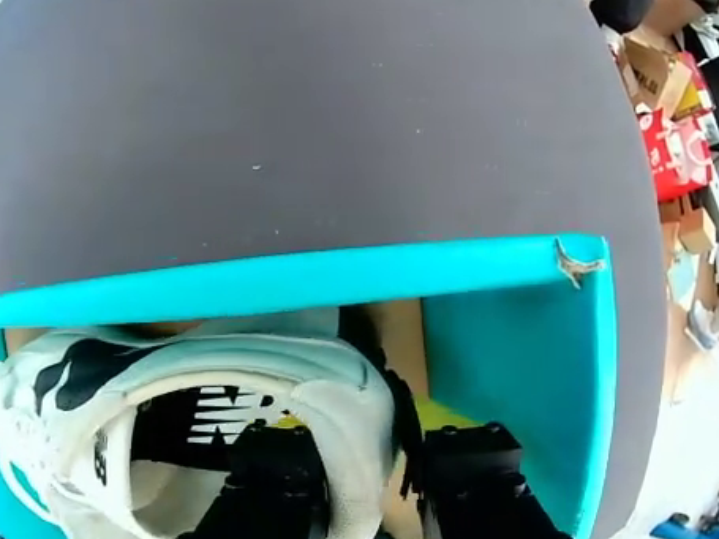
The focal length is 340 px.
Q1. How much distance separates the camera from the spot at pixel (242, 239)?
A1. 185 millimetres.

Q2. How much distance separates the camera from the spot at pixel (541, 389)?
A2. 70 millimetres.

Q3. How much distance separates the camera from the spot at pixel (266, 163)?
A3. 187 millimetres.

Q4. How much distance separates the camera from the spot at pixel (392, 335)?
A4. 184 millimetres.

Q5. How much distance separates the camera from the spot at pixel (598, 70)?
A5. 206 millimetres.

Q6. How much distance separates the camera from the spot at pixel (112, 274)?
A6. 178 millimetres.

